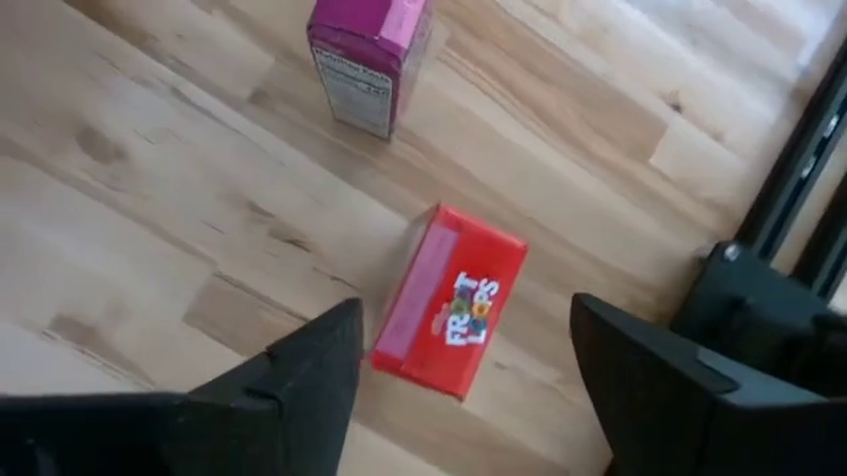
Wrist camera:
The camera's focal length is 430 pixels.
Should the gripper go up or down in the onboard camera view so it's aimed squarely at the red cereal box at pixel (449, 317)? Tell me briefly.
Down, in the camera frame.
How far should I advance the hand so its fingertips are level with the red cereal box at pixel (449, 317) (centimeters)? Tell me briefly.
About 6.4 cm along the axis.
